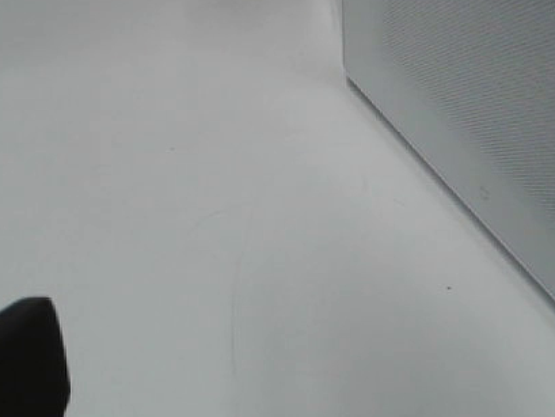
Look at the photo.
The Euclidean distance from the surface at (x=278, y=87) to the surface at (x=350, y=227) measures 157mm.
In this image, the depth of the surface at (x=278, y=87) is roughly 556mm.
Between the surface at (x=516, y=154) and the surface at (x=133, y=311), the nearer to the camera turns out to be the surface at (x=516, y=154).
